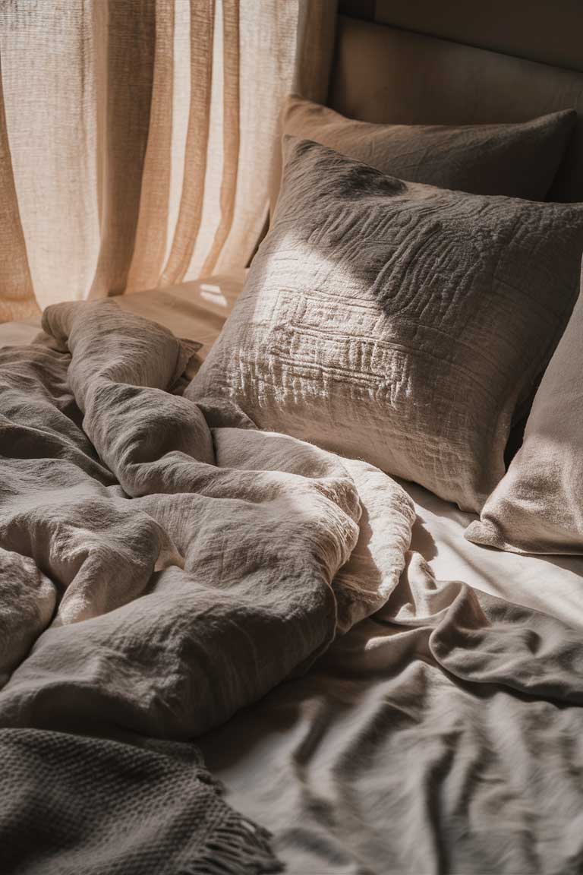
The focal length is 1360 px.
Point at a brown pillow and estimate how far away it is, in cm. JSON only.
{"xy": [440, 150], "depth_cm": 277.1}
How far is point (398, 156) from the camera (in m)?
2.808
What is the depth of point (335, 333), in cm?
242.3
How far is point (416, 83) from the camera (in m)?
3.046
